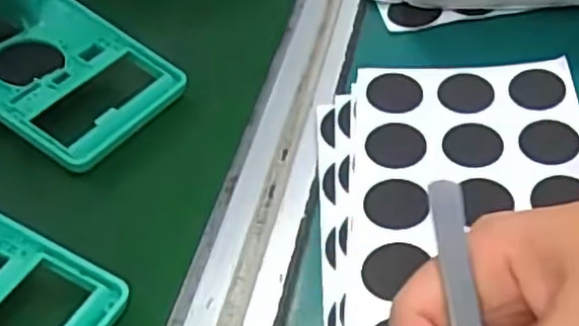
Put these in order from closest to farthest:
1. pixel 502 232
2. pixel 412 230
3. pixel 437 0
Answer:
pixel 502 232
pixel 412 230
pixel 437 0

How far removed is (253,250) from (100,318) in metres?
0.065

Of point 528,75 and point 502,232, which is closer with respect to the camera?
point 502,232

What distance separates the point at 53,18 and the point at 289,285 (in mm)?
229

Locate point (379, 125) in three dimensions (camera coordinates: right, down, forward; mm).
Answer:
(45, -18, 345)

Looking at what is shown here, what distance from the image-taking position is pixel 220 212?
343mm

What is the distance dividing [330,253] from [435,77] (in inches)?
4.81

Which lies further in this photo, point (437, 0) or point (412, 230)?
point (437, 0)

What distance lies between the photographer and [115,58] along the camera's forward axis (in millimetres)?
406

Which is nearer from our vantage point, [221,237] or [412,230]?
[412,230]

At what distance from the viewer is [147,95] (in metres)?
0.391

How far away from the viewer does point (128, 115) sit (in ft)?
1.254

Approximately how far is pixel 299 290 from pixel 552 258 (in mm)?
123

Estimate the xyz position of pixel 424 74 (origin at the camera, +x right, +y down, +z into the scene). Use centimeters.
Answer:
(7.3, -4.8, 36.9)

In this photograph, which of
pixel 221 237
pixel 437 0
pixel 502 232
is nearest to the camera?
pixel 502 232

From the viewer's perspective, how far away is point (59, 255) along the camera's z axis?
1.004 feet

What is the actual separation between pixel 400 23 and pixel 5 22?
246 millimetres

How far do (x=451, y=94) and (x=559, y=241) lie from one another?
0.560 ft

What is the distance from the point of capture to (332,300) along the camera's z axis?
0.285 meters

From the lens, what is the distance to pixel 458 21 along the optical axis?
417 millimetres

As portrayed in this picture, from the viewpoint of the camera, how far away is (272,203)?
33.2cm

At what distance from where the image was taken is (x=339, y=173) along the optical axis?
33.1cm

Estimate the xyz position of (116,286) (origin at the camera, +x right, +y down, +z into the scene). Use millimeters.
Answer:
(-68, 50, 305)
